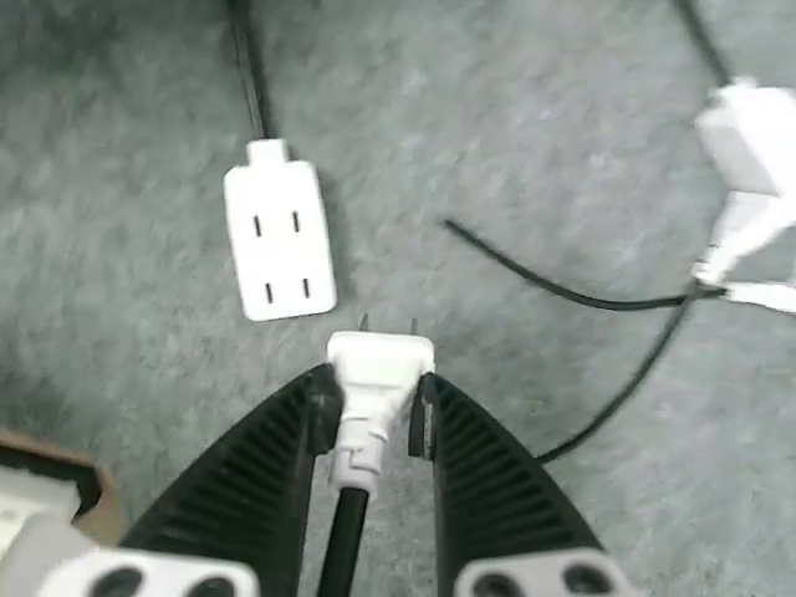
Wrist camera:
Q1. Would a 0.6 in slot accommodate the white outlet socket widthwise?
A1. no

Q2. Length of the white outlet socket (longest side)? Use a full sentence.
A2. Based on the photo, the length of the white outlet socket is estimated at 2.2 in.

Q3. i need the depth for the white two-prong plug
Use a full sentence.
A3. The camera sees the white two-prong plug at a depth of 4.9 in.

